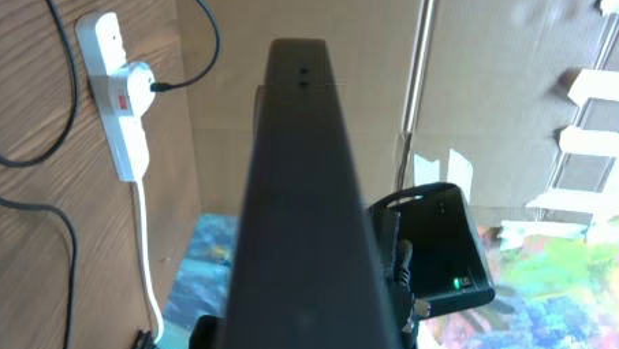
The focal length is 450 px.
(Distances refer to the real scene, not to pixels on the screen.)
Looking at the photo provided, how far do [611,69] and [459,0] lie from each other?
1.008 feet

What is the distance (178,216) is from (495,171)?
0.651 metres

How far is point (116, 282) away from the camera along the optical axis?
21.81 inches

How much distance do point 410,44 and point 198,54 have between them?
1.269 ft

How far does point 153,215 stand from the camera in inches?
26.97

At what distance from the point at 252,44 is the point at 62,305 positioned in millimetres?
566

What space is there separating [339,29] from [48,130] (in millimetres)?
555

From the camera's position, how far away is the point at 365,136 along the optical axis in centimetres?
91.9

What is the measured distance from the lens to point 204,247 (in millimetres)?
1068

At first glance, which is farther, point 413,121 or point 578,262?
point 578,262

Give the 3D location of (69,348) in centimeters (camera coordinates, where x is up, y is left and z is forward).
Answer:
(-18.4, 25.5, 43.5)

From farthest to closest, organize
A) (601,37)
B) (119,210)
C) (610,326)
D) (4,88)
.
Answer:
(610,326) > (601,37) > (119,210) > (4,88)

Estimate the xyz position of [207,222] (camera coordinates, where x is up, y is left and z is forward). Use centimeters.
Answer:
(-11.3, 24.4, 102.9)

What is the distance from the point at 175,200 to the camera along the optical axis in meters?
0.800

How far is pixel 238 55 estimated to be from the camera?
0.834 metres

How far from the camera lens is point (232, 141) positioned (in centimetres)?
92.1

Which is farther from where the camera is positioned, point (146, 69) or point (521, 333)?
point (521, 333)

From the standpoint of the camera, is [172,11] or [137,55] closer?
[137,55]

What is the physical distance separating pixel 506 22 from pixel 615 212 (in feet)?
1.663

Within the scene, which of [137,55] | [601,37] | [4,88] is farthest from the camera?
[601,37]

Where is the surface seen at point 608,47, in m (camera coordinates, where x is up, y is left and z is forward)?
(0.219, -0.515, 0.841)

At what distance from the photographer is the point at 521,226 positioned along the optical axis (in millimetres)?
1036

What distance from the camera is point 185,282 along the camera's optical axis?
3.707 ft
